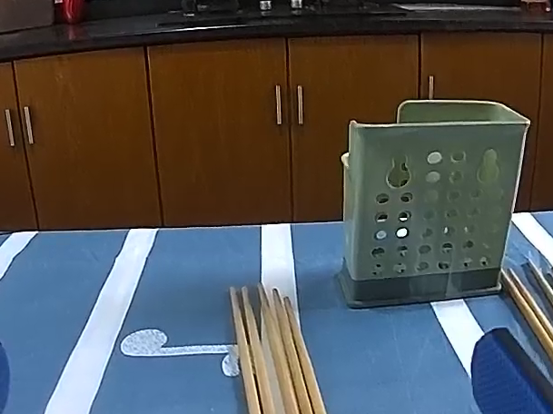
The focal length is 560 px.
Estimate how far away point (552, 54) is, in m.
1.491
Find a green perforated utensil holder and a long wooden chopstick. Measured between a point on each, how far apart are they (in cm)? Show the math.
Green perforated utensil holder: pixel (429, 179), depth ≈ 37.3 cm
Long wooden chopstick: pixel (272, 314), depth ≈ 39.9 cm
Difference across the image ≈ 14.6 cm
Depth difference = 39.9 - 37.3 = 2.6 cm
Distance = √(difference across the image² + depth difference²) = √(14.6² + 2.6²) = 14.8 cm
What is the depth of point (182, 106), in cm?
150.1
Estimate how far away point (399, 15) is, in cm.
154.3
